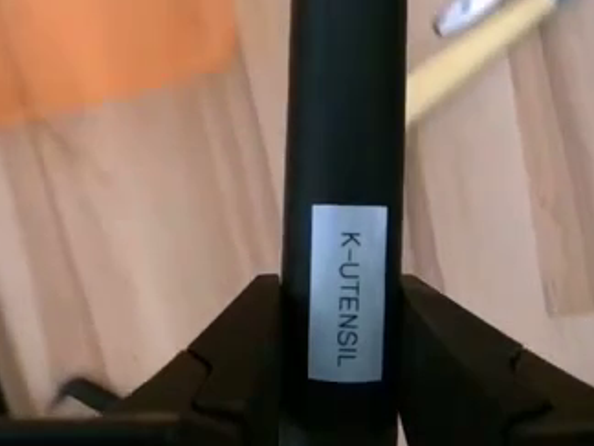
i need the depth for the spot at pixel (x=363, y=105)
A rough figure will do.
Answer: about 10 cm
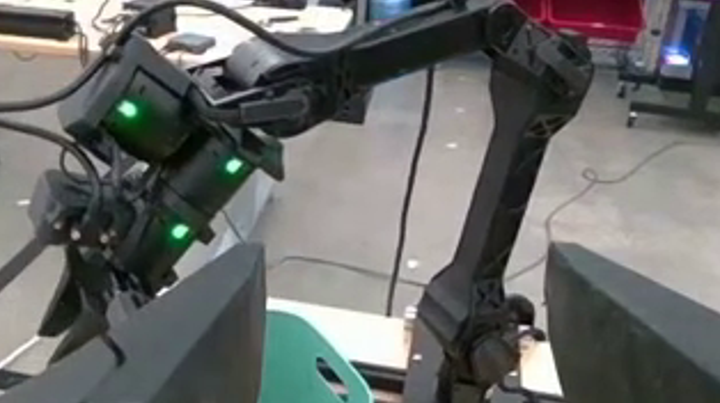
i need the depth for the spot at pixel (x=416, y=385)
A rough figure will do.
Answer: about 82 cm
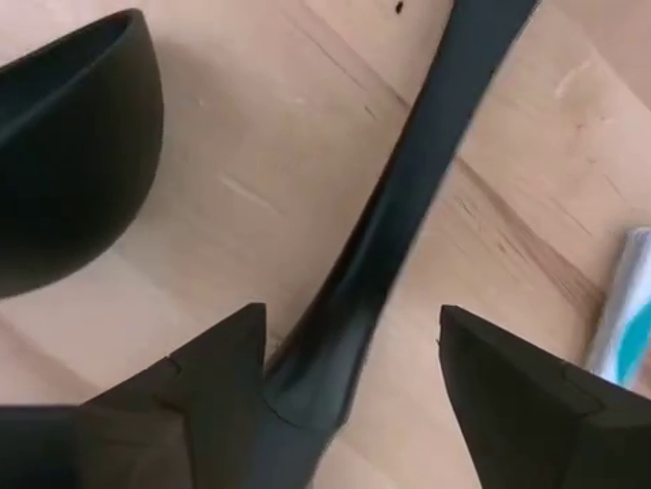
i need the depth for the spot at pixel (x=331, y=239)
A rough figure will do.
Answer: about 14 cm
